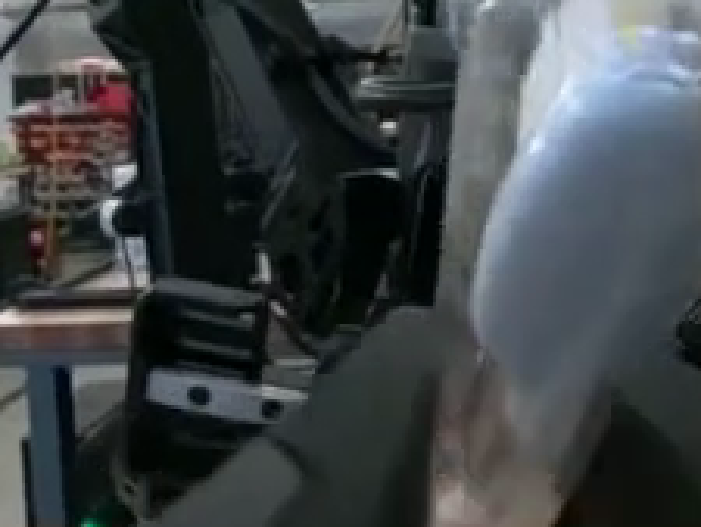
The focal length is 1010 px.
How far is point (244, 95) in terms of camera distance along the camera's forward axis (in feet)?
1.507

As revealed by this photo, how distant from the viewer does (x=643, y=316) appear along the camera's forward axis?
0.300 ft

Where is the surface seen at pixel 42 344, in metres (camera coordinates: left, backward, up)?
(0.494, -1.673, -0.128)

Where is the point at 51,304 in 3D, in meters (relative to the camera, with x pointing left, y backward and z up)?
(0.514, -1.792, -0.067)

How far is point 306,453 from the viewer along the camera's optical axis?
2.91 inches

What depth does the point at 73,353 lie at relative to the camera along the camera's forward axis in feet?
5.482

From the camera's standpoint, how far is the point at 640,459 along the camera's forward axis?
0.087m

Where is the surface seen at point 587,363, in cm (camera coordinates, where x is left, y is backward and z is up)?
(-2.2, -9.5, -0.9)

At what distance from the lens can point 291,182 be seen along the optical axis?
431 mm

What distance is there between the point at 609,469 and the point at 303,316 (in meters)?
0.318

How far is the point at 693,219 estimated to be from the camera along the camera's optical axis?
8.9 cm

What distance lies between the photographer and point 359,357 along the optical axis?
0.309ft

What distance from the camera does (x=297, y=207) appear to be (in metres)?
0.426
